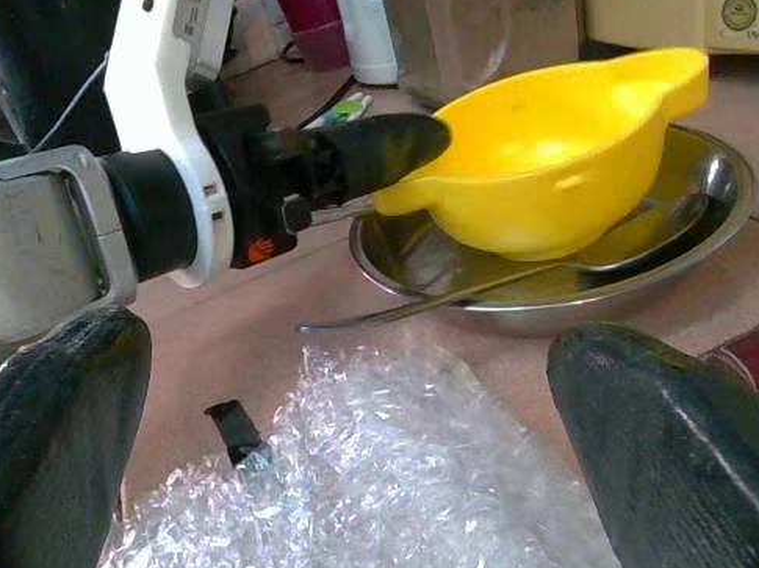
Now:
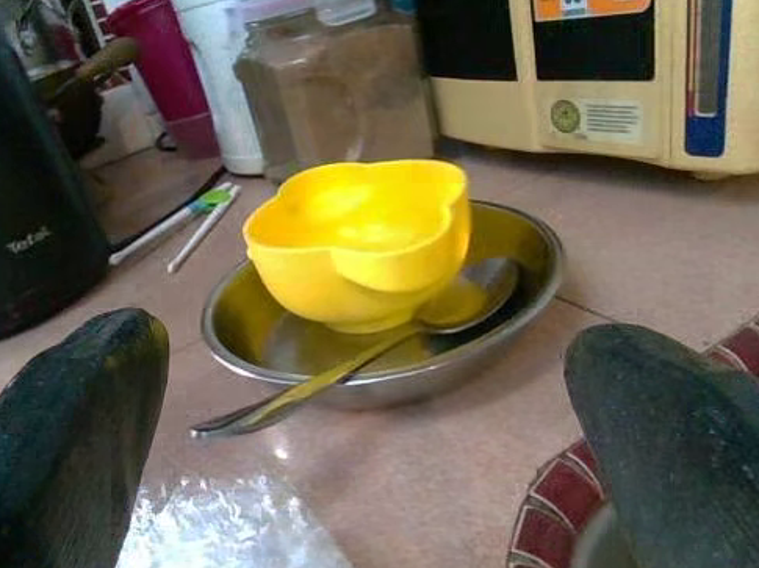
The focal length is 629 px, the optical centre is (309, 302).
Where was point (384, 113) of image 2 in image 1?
[530, 16]
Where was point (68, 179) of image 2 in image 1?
[215, 88]
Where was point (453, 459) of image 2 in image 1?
hidden
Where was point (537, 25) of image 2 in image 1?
out of view
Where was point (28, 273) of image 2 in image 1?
hidden
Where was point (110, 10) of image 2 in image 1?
out of view
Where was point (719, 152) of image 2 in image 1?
out of view
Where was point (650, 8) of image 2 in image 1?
out of view
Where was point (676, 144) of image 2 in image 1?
out of view
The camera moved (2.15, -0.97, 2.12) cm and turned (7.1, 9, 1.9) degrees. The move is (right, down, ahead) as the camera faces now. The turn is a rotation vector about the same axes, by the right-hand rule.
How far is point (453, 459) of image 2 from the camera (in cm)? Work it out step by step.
Match in image 1: hidden, so can't triangulate
Estimated depth ≈ 21.3 cm
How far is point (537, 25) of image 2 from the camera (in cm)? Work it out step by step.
Match in image 1: out of view, so can't triangulate
Estimated depth ≈ 33.4 cm
